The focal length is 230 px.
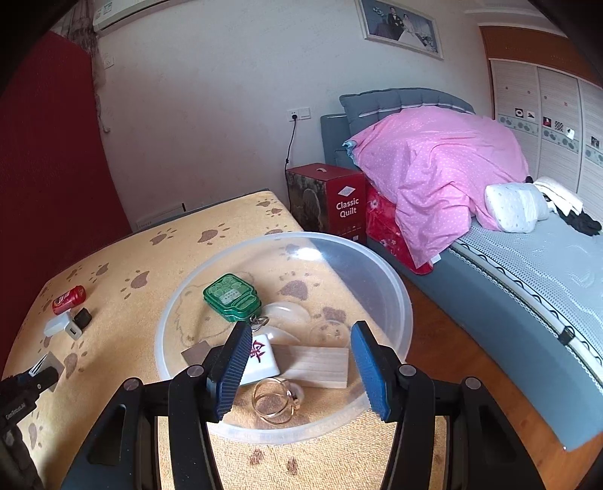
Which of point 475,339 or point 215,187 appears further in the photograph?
point 215,187

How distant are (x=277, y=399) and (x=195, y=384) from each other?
8.6 cm

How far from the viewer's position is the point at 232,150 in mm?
1394

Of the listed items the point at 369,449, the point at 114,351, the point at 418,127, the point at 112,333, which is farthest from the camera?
the point at 418,127

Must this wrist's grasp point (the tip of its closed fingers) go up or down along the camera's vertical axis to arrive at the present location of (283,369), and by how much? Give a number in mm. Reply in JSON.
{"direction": "down", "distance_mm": 40}

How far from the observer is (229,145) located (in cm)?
137.0

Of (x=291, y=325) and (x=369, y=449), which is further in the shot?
(x=291, y=325)

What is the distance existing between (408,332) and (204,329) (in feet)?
0.626

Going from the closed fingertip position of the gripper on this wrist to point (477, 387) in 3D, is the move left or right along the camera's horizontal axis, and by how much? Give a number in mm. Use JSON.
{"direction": "right", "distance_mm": 62}

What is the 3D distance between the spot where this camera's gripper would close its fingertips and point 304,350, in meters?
0.053

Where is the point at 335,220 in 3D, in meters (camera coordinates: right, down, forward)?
(0.184, -0.260, 1.299)

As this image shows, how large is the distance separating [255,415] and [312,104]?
1797 millimetres

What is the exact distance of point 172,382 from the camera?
66mm

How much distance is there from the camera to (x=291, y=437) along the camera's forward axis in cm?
10.4

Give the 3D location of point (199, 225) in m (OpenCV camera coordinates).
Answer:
(-0.203, -0.079, 0.421)

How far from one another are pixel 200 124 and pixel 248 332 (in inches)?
63.18

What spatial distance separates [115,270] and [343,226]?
119.1 cm

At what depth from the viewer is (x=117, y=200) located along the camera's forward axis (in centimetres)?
116.9

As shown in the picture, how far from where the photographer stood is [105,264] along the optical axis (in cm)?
36.6

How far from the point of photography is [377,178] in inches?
47.26

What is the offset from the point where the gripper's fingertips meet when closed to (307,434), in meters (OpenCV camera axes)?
(0.001, 0.057, -0.024)

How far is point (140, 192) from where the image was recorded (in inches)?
50.09

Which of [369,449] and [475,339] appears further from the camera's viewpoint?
[475,339]

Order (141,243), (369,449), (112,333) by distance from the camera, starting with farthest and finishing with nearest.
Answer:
(141,243) → (112,333) → (369,449)

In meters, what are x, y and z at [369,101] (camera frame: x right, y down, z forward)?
(0.463, -1.154, 1.287)

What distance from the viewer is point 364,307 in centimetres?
21.8

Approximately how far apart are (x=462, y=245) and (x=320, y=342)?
936 mm
